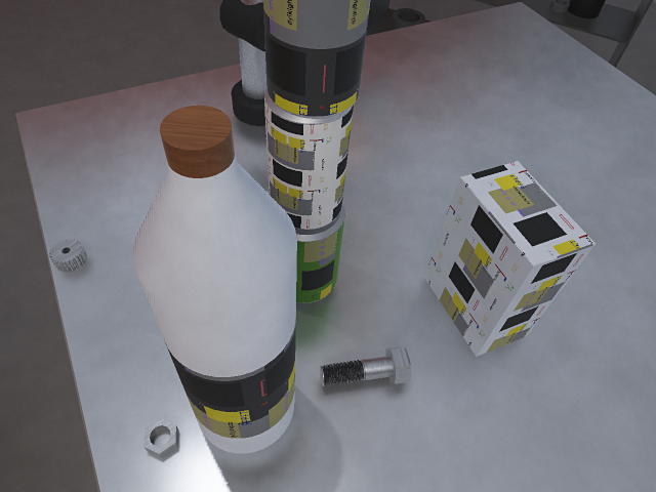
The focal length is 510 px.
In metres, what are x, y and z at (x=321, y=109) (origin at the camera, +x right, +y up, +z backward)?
(-0.004, 0.091, -0.340)

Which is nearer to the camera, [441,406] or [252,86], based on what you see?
[441,406]

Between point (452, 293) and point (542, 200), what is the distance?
0.432 ft

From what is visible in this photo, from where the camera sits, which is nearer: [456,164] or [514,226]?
[514,226]

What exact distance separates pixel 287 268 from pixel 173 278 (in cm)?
5.8

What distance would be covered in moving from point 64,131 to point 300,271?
0.416 m

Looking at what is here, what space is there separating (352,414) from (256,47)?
43.8 centimetres

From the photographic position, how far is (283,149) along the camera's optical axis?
378 mm

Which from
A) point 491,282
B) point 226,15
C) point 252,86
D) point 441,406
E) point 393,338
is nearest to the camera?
point 491,282

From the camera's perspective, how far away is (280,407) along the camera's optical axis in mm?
392

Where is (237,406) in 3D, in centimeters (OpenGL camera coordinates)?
(-6.2, -11.0, -34.9)

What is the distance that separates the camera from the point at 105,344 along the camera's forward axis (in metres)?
0.487

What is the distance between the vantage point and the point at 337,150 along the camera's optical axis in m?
0.384

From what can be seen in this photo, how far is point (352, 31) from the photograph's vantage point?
0.305 metres

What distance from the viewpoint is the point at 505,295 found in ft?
1.399

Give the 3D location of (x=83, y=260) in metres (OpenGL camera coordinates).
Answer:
(-0.261, -0.016, -0.542)

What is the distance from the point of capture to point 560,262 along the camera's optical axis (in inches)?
15.77

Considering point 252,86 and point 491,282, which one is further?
point 252,86

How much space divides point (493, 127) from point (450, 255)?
12.68 inches

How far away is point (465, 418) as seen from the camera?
0.463 meters

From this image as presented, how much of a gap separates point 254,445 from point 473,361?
224 mm

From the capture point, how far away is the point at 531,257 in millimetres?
387

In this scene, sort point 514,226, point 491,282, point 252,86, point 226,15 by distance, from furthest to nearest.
point 252,86 → point 226,15 → point 491,282 → point 514,226
